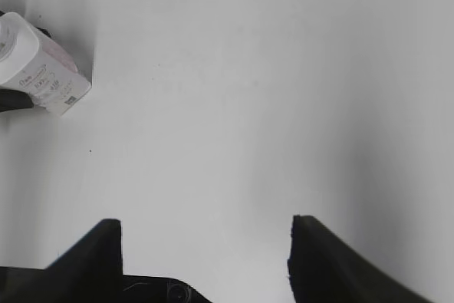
Prompt: Is the bottle at (35, 66) rightward of where the gripper currently is?
Response: no

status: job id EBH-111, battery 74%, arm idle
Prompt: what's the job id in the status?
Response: it's EBH-111

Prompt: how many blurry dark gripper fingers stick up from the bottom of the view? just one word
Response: two

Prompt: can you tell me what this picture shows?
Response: a mostly bare, pale surface with a white labelled bottle in the top left corner, dark blurry gripper fingers at the bottom and part of a black object along the bottom edge.

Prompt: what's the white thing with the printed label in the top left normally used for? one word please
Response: storage

